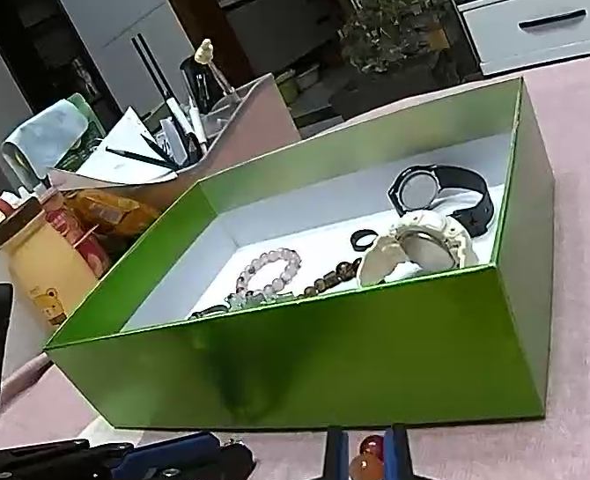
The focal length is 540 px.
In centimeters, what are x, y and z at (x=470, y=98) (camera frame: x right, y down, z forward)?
(10.9, -9.3, 32.5)

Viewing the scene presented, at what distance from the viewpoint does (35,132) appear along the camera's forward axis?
27.90 inches

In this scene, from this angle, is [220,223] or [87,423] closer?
[87,423]

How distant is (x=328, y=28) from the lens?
393.5 cm

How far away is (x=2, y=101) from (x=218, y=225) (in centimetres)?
382.9

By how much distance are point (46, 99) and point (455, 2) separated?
3.28m

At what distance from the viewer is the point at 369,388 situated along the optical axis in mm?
209

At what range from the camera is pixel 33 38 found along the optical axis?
373.3cm

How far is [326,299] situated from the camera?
0.19 m

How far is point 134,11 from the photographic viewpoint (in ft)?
9.06

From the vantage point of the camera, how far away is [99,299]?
349 millimetres

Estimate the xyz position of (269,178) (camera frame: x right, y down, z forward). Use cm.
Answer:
(-2.0, -4.8, 42.2)

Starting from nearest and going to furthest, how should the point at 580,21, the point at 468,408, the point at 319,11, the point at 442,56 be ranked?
the point at 468,408 → the point at 580,21 → the point at 442,56 → the point at 319,11

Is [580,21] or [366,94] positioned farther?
[366,94]

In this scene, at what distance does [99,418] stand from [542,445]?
0.30 m

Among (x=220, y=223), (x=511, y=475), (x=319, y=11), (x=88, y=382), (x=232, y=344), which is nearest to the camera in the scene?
(x=511, y=475)

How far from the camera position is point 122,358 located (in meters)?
0.27

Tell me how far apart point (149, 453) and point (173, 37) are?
285.6 centimetres

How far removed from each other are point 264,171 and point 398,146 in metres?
0.11

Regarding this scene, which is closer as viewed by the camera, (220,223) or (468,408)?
(468,408)

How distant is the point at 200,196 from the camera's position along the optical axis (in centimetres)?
45.4

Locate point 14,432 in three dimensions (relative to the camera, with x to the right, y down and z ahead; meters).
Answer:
(-0.252, 0.158, 0.409)

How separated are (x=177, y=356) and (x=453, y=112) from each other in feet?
0.74
